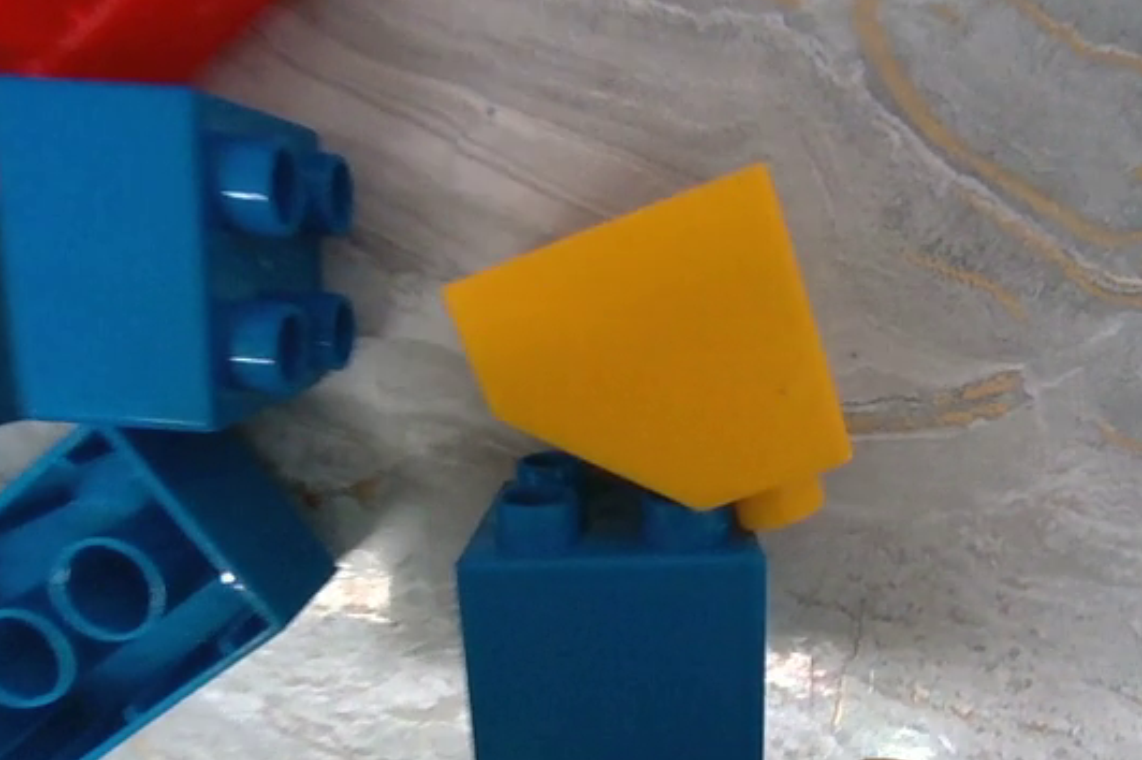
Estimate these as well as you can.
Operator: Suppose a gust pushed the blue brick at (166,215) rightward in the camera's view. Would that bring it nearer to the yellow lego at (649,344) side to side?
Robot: Yes
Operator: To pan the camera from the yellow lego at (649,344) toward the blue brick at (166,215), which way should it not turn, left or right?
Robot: Right
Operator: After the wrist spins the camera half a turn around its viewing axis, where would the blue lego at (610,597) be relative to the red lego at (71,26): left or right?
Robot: Left
